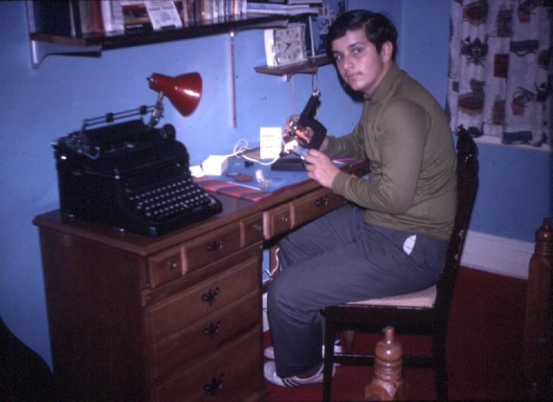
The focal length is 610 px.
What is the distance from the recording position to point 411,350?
3.02 meters

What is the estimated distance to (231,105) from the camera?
115 inches

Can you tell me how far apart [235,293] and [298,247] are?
66 centimetres

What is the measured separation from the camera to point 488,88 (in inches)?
141

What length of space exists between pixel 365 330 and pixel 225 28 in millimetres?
1611

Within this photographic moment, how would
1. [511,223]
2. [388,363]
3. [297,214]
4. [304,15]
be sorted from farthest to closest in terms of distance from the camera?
[511,223]
[304,15]
[297,214]
[388,363]

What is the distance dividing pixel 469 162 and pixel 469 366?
1.14m

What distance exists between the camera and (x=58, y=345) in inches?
89.0

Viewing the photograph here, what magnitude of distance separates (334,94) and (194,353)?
1.96 m

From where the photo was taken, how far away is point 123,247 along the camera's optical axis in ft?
6.17

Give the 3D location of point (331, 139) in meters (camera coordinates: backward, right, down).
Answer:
(-2.89, 0.26, -0.29)

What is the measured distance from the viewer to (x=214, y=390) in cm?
226

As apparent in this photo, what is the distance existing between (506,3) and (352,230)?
1650 millimetres

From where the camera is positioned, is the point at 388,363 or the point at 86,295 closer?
the point at 388,363

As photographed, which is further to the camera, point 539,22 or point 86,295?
point 539,22

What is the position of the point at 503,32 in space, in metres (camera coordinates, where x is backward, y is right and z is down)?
(-3.43, 1.27, -0.94)

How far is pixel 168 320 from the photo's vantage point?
2.00m

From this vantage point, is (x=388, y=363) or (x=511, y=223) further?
(x=511, y=223)

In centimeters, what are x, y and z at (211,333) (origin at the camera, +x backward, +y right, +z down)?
(-219, -23, 47)

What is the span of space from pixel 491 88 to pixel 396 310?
5.90 feet

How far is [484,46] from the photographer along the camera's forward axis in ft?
11.5

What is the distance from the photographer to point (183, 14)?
242 centimetres

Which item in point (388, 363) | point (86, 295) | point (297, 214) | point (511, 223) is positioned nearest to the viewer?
point (388, 363)
